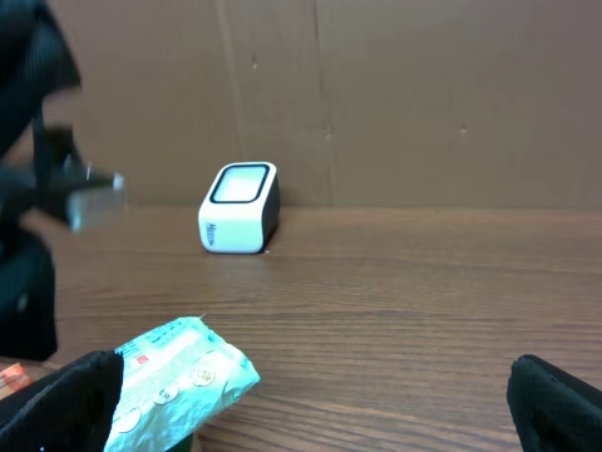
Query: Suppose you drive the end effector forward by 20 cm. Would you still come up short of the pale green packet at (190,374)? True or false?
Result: False
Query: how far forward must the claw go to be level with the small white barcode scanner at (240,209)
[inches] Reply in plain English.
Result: The gripper's remaining advance to be level with the small white barcode scanner at (240,209) is 16.1 in.
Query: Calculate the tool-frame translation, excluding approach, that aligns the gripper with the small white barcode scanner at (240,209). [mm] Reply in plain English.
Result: To center the small white barcode scanner at (240,209) on the tool axis, the gripper moves 100 mm left and 127 mm down.
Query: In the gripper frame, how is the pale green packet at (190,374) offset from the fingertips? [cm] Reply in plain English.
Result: In the end effector's own frame, reaching the pale green packet at (190,374) takes a move of 6.6 cm left, 8.8 cm down and 8.8 cm forward.
